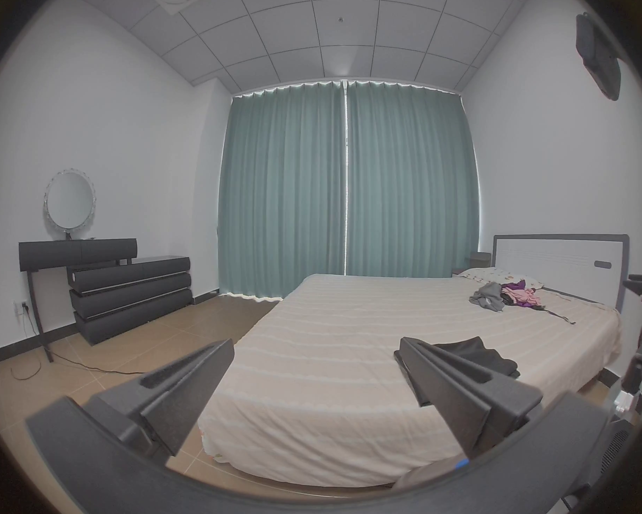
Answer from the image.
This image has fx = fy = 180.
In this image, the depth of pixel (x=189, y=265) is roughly 1.8 m.
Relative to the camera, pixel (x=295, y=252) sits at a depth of 2.1 m.
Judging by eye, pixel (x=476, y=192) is 1.8 m from the camera.
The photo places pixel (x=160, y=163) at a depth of 1.4 m.
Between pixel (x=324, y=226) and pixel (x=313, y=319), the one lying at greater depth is pixel (x=324, y=226).
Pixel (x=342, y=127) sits 1.9 m from the camera.
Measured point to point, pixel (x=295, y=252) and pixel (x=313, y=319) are 1.4 m apart.
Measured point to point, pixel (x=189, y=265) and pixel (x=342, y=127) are 2.4 m apart.
